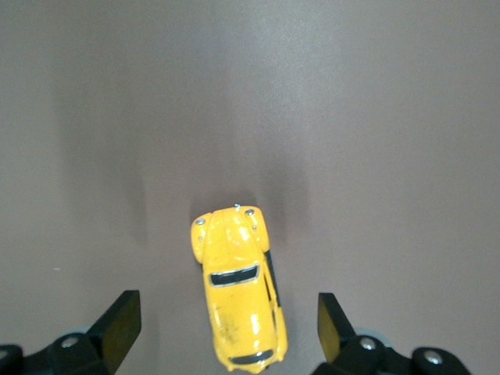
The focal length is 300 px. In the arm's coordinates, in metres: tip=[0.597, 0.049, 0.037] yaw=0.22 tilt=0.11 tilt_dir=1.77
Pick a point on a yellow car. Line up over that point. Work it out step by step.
Yellow car: pixel (230, 240)
Spot straight below the gripper: (232, 294)
Gap right in the image ~ -0.002 m
Gap up in the image ~ 0.029 m
Image right, in the arm's axes = (cos(yaw), sin(yaw)) = (cos(0.22), sin(0.22)) = (0.976, 0.218)
Image up, in the arm's axes = (-sin(yaw), cos(yaw)) = (-0.218, 0.976)
Move = gap right * image right + gap up * image up = -0.002 * (0.976, 0.218) + 0.029 * (-0.218, 0.976) = (-0.008, 0.028) m
Target = tip + move = (0.597, 0.049) + (-0.008, 0.028) = (0.589, 0.077) m
Distance to move = sqrt((-0.008)**2 + 0.028**2) = 0.029 m
Lined up already (within 0.02 m)? 0.029 >= 0.02, so no
